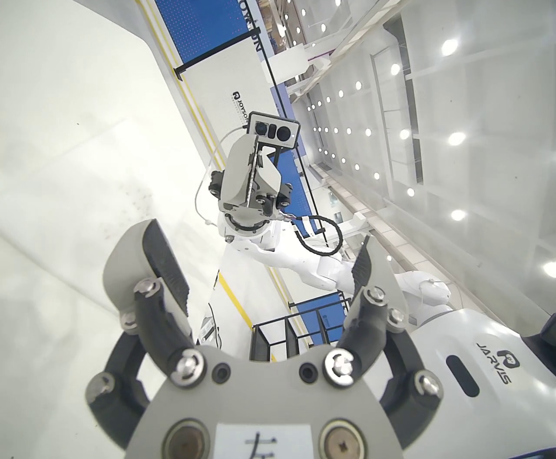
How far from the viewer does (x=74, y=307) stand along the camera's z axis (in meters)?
0.197

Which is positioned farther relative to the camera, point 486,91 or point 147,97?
point 486,91

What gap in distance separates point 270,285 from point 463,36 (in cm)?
460.7

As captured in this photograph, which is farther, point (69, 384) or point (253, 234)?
point (253, 234)

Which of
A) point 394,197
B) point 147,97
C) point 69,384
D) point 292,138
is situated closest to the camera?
point 69,384

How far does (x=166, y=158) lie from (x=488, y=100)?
4123mm

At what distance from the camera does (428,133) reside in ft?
11.856

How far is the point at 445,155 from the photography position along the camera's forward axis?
136.88 inches

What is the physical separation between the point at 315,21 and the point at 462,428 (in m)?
7.398

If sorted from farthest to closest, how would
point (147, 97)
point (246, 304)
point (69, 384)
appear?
point (246, 304) → point (147, 97) → point (69, 384)

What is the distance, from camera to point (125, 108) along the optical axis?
364 millimetres

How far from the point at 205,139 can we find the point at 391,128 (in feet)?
13.316

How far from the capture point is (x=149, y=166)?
38.7 cm

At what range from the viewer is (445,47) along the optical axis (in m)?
2.700

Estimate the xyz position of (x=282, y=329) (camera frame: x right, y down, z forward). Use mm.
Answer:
(190, 1542, 3197)

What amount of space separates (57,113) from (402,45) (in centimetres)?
511.8

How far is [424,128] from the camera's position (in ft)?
12.040

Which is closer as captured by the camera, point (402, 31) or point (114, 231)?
point (114, 231)

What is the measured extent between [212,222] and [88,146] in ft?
1.162

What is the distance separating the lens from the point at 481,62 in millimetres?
2377

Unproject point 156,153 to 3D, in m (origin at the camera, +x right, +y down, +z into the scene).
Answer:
(-0.235, -0.156, 0.420)

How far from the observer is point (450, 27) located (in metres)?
2.507

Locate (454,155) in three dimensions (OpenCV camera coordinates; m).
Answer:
(3.096, -1.237, 3.324)
